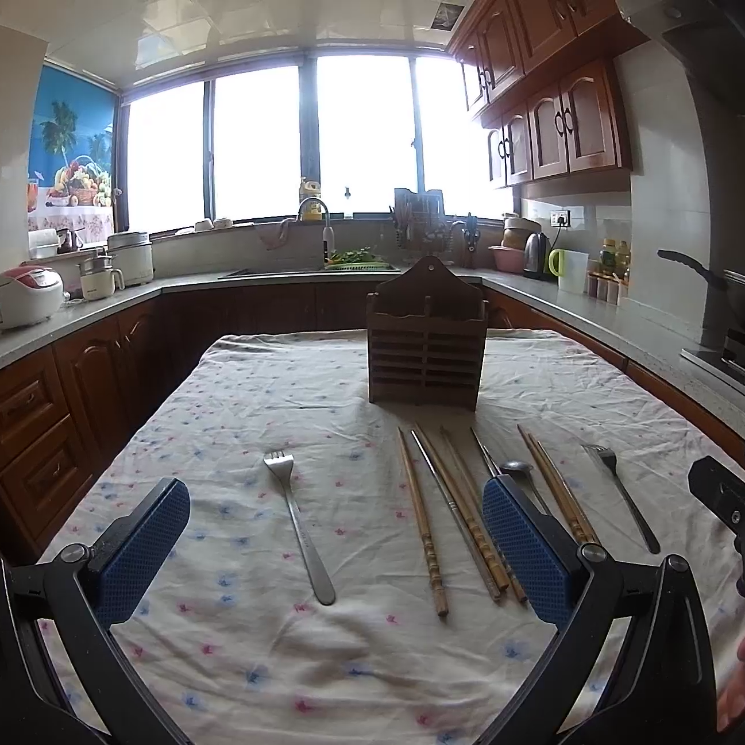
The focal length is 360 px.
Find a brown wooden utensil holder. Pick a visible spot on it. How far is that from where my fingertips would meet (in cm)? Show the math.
Where the fingertips would meet: pixel (332, 469), depth ~ 13.1 cm
Brown wooden utensil holder: pixel (425, 317), depth ~ 40.3 cm
Ahead = object depth - fingertip depth = 40.3 - 13.1 = 27.2 cm
Right of the fingertips ~ 10.9 cm
Down from the fingertips ~ -10.5 cm
Total distance = sqrt(ahead**2 + right**2 + down**2) = sqrt(27.2**2 + 10.9**2 + (-10.5)**2) = 31.1 cm
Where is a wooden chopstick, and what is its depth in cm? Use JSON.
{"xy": [423, 520], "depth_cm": 25.9}
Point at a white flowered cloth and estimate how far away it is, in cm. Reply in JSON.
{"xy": [231, 639], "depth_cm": 16.5}
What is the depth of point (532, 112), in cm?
105.3
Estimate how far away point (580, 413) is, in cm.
39.7
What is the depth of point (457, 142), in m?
1.776
